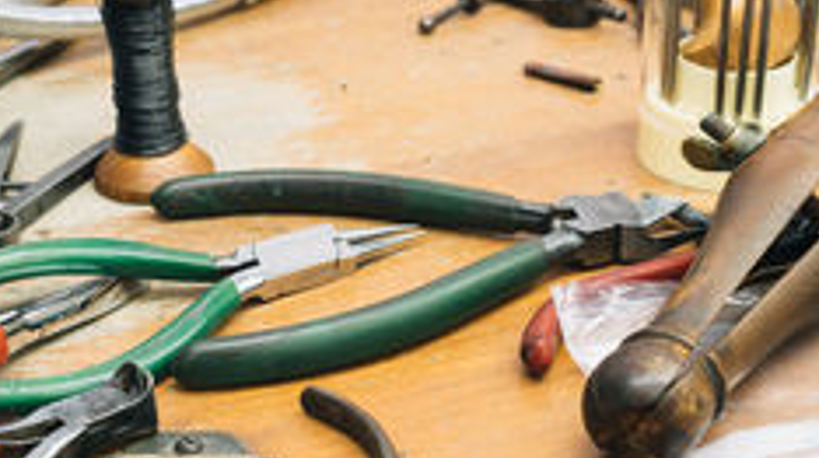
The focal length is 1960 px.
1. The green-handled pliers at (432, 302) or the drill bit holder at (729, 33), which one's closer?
The green-handled pliers
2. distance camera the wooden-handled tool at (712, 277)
413 millimeters
